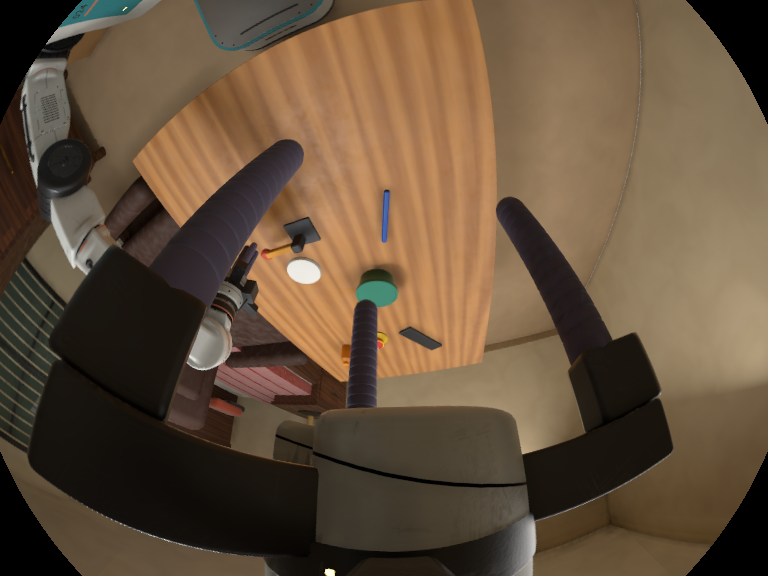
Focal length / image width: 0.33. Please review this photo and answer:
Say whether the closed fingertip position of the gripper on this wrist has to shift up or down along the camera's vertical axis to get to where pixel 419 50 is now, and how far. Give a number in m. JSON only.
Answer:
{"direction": "up", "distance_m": 0.354}

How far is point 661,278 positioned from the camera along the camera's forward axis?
97.6 cm

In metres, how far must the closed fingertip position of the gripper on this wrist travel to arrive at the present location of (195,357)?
0.370

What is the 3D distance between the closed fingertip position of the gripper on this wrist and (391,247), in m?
0.487

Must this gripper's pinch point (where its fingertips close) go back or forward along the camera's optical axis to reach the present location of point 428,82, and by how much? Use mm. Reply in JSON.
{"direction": "forward", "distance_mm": 187}

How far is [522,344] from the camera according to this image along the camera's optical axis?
2800 millimetres

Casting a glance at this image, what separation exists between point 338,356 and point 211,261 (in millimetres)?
1117

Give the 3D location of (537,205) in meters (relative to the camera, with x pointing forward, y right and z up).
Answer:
(1.415, 1.035, 0.556)

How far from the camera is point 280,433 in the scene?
0.051m

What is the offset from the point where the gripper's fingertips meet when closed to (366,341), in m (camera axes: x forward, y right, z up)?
(0.015, -0.014, -0.067)

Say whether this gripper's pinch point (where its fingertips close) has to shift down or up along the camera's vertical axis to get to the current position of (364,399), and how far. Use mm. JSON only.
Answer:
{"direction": "down", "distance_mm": 94}

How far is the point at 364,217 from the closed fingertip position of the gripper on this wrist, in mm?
432

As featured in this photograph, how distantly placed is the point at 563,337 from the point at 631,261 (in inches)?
90.10

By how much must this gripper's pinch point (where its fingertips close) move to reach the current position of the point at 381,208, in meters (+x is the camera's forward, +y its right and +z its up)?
(0.394, -0.009, 0.140)

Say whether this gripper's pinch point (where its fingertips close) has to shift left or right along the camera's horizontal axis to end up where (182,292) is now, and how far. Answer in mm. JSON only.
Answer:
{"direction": "left", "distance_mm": 40}

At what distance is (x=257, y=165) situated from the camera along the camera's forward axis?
6.9 centimetres

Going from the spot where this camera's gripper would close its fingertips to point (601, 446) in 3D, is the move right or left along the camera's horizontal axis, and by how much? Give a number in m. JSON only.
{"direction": "right", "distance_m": 0.048}

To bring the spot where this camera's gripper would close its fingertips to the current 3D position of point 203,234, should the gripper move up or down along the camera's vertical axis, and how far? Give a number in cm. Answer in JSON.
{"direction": "down", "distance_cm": 2.2}

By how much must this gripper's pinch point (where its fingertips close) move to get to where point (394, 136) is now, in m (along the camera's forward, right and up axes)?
(0.269, 0.016, 0.245)

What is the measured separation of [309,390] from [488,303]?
82.85 inches
